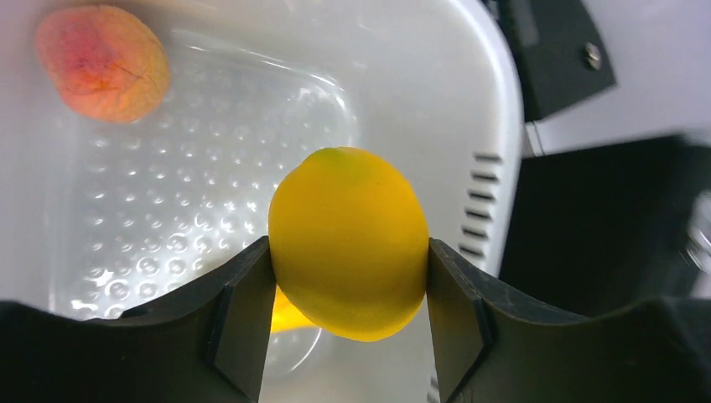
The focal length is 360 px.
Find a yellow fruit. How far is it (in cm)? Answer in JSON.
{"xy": [349, 238], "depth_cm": 11.8}
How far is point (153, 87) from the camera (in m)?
0.210
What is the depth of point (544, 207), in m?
0.274
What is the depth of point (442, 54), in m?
0.210
